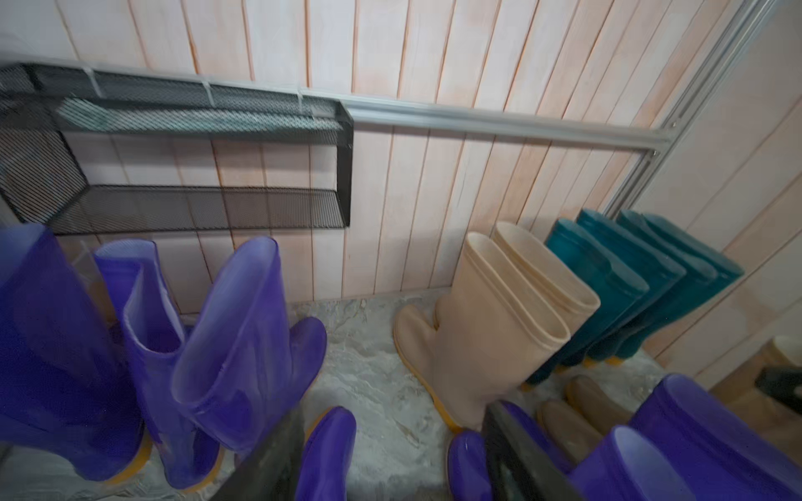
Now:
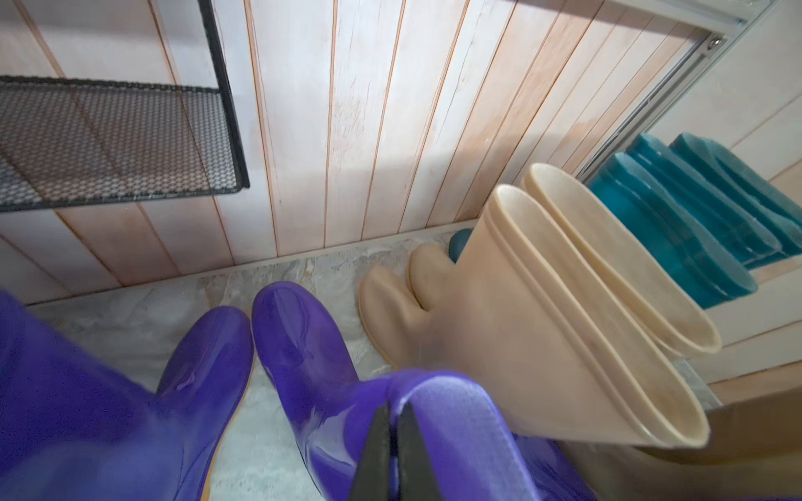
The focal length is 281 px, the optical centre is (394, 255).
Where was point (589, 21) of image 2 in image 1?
[547, 148]
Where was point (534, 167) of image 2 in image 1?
[499, 225]
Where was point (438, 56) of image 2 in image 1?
[449, 171]
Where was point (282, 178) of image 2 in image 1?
[352, 241]
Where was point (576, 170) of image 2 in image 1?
hidden
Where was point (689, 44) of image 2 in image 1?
[637, 155]
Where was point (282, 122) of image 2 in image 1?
[357, 207]
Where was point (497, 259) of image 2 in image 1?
[471, 266]
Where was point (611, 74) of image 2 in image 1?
[578, 176]
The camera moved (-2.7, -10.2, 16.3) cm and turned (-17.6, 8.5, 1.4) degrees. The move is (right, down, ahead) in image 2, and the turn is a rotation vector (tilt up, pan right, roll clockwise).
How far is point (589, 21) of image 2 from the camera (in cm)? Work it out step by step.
Match in image 1: (547, 148)
Lens distortion: small, but non-square pixels can throw off triangulation
Estimated depth: about 36.4 cm
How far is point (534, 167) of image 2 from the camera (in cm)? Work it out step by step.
Match in image 1: (499, 225)
Lens distortion: small
Corrected for the turn = (499, 225) rotated by (17.6, -8.5, -1.4) degrees = (458, 133)
Shift in x = 458 - 534 = -76 px
Pixels from centre = 458 - 394 = 64 px
Depth = (focal length * move right - pixels from centre * move ahead) / shift = (281 * (-2.7) - 64 * 16.3) / (-76) = (-758.7 - 1043.2) / (-76) = -1801.9 / (-76) = 23.7 cm
